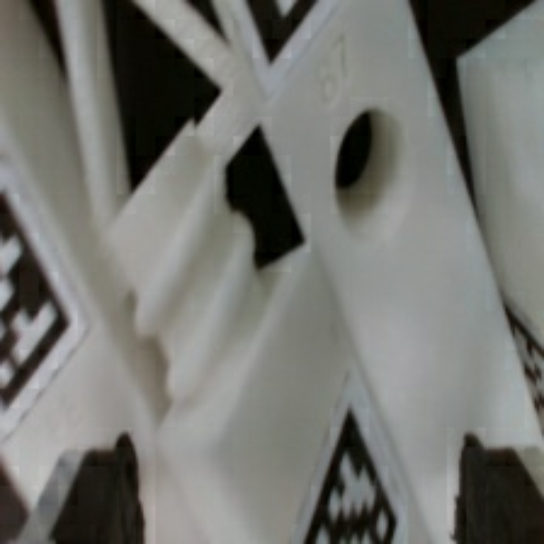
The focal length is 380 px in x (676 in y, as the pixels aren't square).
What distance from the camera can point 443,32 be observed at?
0.109 m
